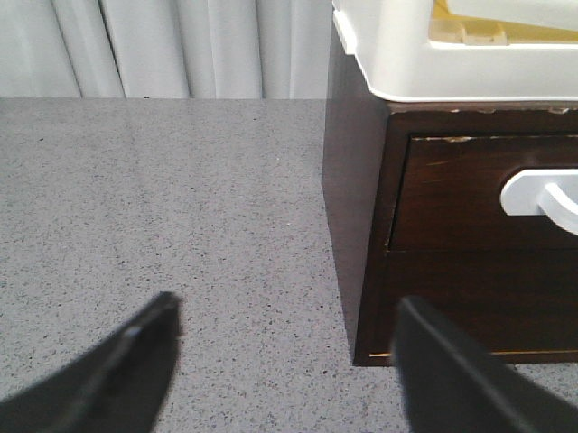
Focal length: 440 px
How far sideways must you move the gripper to be aligned with the white plastic box located at (433,54)?
Answer:
right: 0.070m
Work out whether, in its camera frame, the gripper shifts up or down to point straight at the white plastic box located at (433,54).
Answer:
up
After a 0.078m push forward along its pointing axis, is the end effector still shy of the white plastic box located at (433,54)? (Y/N)
Answer:
Y
